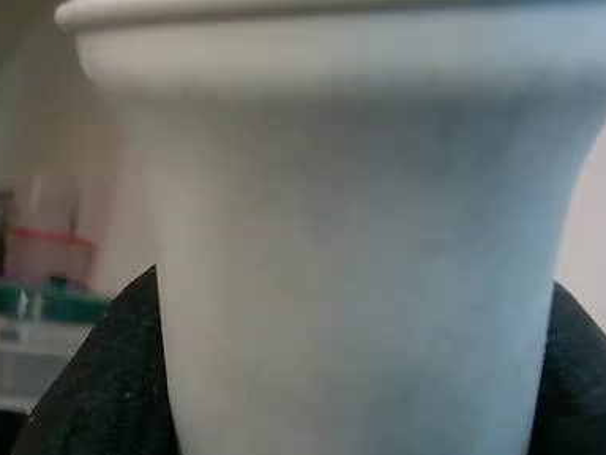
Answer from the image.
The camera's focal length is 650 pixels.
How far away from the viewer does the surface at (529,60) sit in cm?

5.8 cm

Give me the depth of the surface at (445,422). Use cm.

5.7 cm

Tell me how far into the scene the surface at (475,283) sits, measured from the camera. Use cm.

5.9 cm

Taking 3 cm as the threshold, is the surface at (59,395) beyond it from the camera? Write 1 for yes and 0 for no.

1

